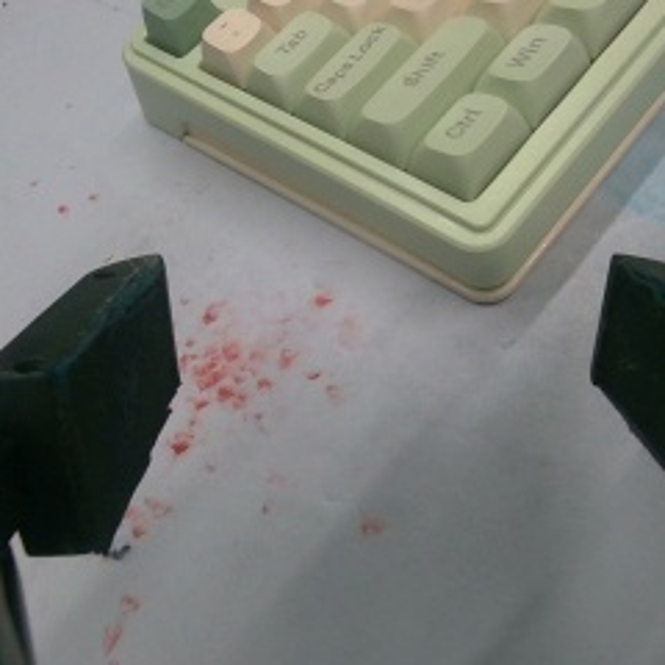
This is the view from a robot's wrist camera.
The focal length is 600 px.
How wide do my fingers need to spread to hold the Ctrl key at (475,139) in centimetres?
About 2.2 centimetres across.
